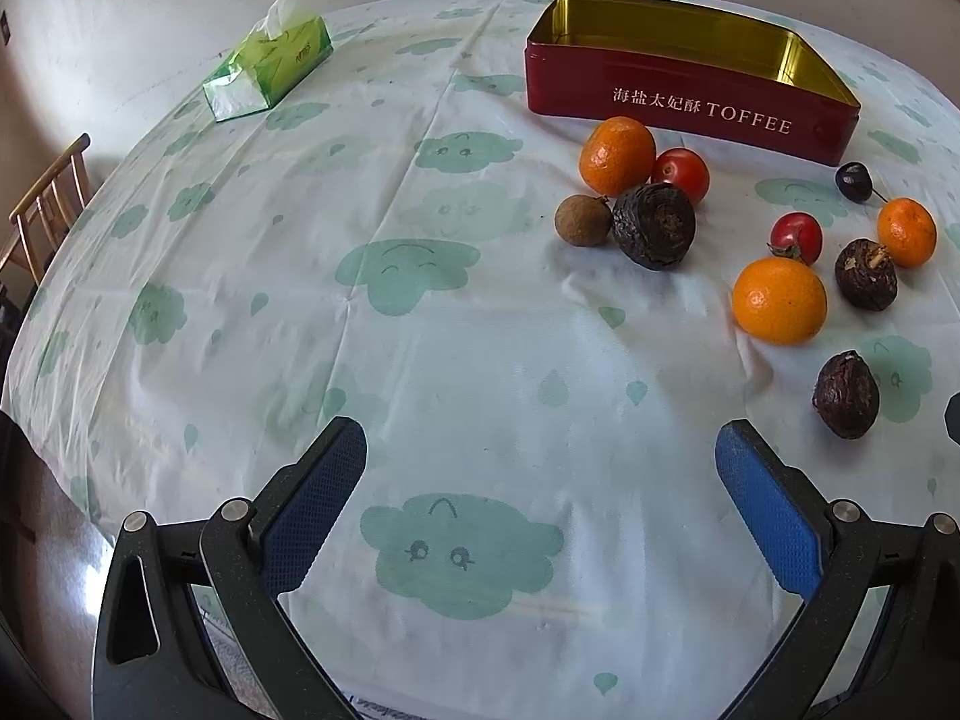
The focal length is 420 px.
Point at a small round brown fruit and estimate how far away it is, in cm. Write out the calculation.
Pixel: (584, 218)
Endpoints: (555, 215), (610, 226)
Apparent size = √((610 − 555)² + (226 − 215)²) = 56 px
True size ≈ 2.5 cm
Depth = focal length × true size ÷ apparent size = 420 × 2.5 ÷ 56 = 18.8 cm
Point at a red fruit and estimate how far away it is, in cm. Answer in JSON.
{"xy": [681, 167], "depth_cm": 18.8}
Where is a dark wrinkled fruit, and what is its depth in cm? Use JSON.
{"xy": [652, 215], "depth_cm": 16.9}
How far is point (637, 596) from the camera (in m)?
0.106
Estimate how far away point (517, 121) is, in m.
0.258
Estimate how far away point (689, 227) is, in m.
0.174
